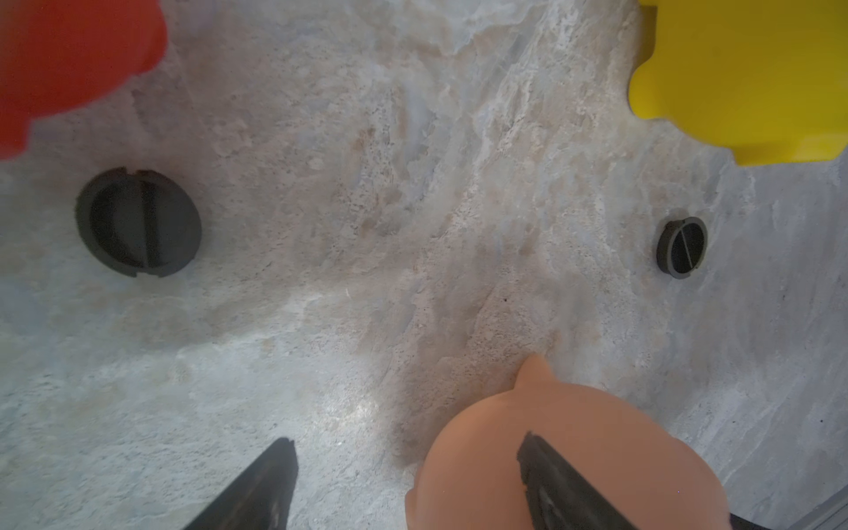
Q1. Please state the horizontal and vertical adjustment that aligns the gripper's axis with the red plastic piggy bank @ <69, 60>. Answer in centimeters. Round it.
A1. 7 cm to the left; 10 cm up

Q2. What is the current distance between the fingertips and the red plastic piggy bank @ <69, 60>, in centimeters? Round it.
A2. 12 cm

